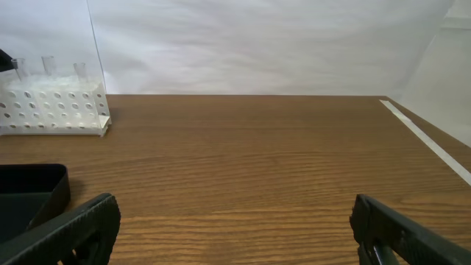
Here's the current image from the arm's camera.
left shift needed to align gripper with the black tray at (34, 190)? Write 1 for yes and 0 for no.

1

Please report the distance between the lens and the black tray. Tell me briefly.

0.308 metres or so.

